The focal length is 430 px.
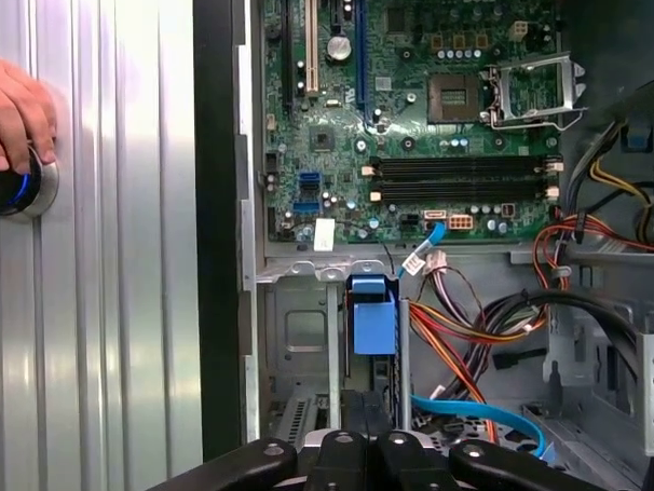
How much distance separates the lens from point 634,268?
0.260 meters

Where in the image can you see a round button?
[14,187]

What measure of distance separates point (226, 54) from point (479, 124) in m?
0.230

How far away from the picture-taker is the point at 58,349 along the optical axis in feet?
1.273

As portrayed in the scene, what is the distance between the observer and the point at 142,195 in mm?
385

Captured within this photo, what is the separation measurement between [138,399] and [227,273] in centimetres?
25.4

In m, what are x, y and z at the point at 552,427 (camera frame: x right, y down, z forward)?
(0.179, 0.145, 0.333)

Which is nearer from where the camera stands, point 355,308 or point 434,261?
point 355,308

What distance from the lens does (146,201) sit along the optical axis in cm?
38.5

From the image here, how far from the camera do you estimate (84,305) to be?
1.271ft

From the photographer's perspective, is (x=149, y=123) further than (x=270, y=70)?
Yes

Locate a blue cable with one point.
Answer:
(482, 416)

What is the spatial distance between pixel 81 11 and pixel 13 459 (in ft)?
1.349

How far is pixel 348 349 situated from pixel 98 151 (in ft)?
1.002

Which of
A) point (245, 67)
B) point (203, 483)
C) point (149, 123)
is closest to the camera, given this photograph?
point (203, 483)

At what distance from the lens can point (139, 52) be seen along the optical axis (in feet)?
1.255

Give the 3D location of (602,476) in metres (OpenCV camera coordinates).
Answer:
(0.167, 0.140, 0.253)

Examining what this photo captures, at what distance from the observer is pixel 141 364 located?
0.386 m

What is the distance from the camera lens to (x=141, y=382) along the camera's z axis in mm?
387
